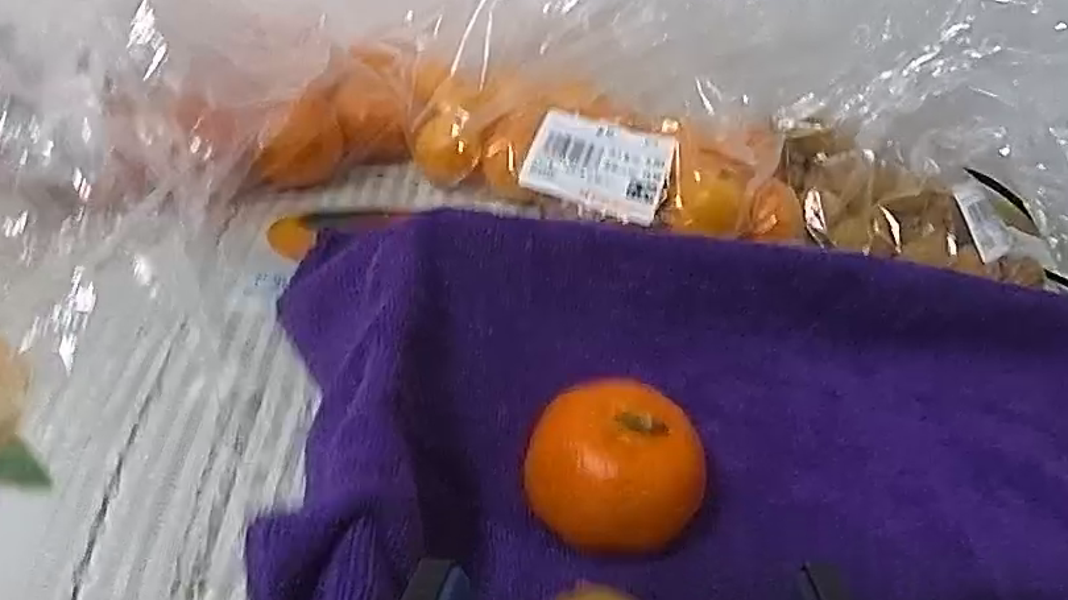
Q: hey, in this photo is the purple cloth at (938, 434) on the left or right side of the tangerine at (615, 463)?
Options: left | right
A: right
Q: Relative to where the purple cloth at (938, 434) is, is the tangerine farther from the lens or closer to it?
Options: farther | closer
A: closer
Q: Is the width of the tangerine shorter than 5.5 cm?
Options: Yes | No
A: Yes
